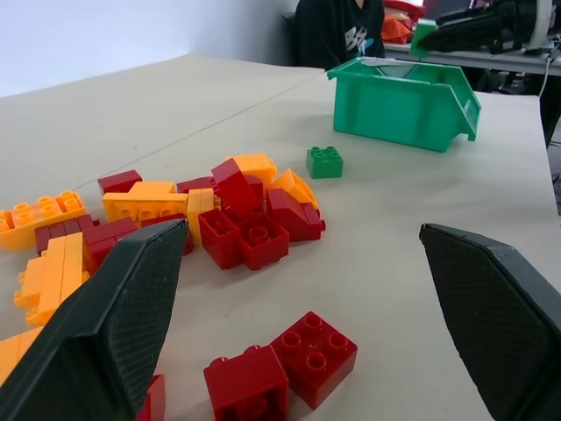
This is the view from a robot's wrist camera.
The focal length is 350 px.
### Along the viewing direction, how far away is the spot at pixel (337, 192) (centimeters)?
32.3cm

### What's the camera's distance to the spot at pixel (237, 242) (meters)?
0.225m

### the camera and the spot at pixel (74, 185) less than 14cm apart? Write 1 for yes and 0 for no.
0

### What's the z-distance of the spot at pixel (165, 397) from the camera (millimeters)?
154mm

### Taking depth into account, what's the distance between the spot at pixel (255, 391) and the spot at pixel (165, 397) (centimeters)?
4.9cm

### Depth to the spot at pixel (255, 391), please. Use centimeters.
13.3cm

